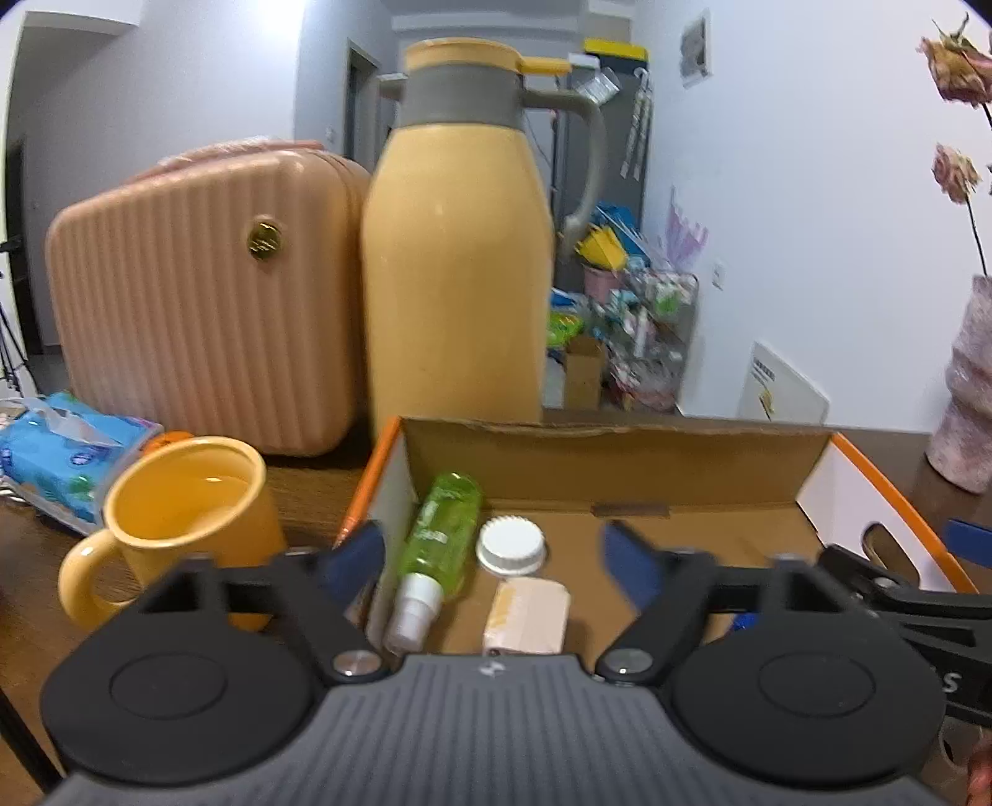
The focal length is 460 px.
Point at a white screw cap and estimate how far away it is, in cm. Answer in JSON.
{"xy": [511, 544], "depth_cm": 26.2}
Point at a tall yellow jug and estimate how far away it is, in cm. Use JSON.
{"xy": [456, 230], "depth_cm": 26.7}
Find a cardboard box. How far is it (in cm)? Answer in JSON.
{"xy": [745, 493], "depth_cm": 31.1}
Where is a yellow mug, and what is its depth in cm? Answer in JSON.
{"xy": [194, 496], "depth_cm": 23.7}
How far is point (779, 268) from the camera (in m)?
1.135
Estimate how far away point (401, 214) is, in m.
0.267
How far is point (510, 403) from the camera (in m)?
0.331
